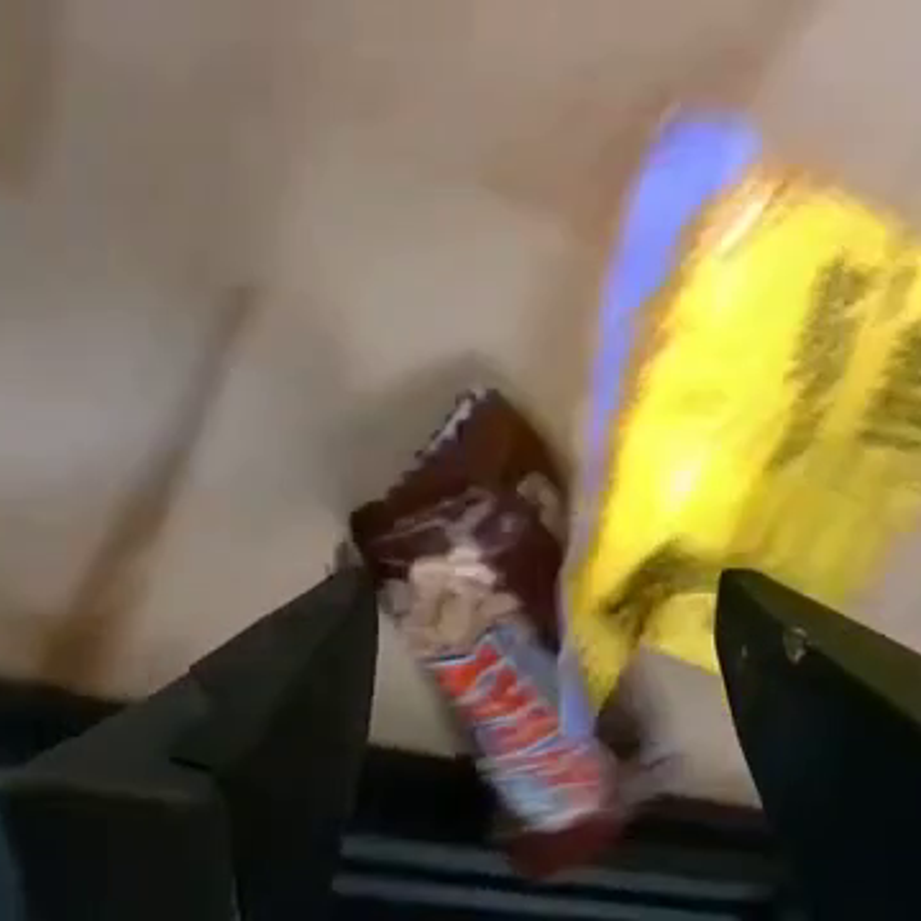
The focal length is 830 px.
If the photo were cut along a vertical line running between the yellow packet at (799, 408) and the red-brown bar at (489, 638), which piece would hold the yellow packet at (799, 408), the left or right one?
Right

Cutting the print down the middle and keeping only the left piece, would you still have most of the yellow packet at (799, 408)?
No

